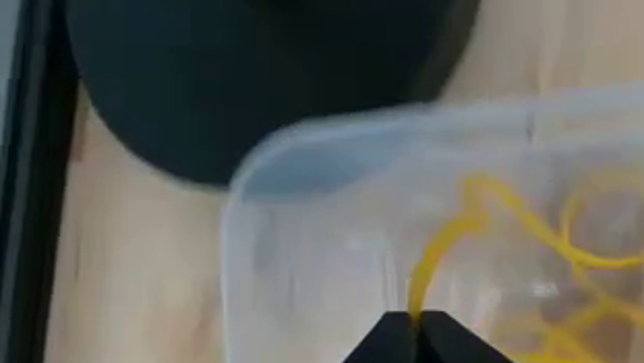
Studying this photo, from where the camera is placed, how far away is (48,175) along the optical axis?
285 mm

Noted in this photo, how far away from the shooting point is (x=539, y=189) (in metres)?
0.200

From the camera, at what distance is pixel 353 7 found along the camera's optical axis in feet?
0.683

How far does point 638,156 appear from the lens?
0.188 m

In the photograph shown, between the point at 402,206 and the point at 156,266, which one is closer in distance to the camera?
the point at 402,206

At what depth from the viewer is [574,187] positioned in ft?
0.642

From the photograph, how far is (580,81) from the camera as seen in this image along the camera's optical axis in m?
0.198

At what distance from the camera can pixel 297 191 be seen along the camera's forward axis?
23.6cm

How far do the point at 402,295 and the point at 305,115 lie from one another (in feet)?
0.217

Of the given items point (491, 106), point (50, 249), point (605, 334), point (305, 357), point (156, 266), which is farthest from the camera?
point (50, 249)

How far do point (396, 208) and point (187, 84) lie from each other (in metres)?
0.082

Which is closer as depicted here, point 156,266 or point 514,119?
point 514,119

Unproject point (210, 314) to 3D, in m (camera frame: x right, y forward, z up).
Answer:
(-0.042, 0.251, -0.050)

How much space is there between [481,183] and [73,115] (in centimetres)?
17.6

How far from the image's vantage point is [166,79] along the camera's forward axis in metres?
0.236

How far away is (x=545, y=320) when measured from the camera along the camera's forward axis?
196mm

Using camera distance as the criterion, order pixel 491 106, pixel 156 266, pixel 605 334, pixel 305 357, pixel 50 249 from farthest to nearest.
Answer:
1. pixel 50 249
2. pixel 156 266
3. pixel 305 357
4. pixel 491 106
5. pixel 605 334

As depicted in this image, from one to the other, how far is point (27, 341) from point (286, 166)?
0.483ft

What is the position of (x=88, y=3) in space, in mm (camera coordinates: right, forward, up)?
(-85, 254, 64)

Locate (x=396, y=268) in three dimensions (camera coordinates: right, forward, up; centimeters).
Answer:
(2.5, 21.9, -2.9)

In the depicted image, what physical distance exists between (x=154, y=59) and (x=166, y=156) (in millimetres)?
34

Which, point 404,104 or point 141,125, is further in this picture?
point 141,125
